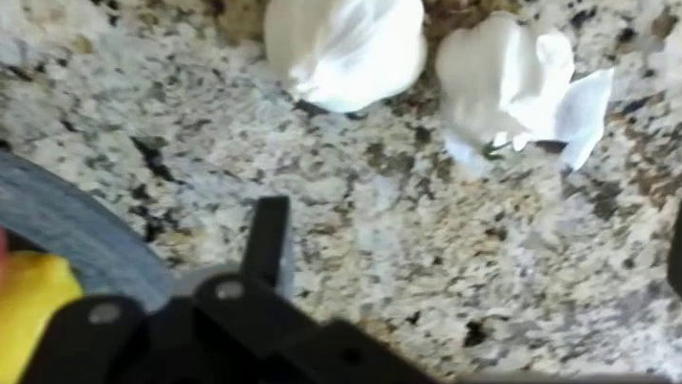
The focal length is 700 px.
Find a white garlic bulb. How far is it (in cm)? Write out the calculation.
Pixel: (343, 12)
Endpoints: (269, 4), (425, 60)
Size in pixels = sqrt((425 - 269)^2 + (60 - 4)^2) = 166 px
Real size ≈ 6.0 cm
Depth = focal length * real size / size in pixels = 700 * 6.0 / 166 = 25.3 cm
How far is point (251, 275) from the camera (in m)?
0.12
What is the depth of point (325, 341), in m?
0.10
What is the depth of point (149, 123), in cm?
30.6
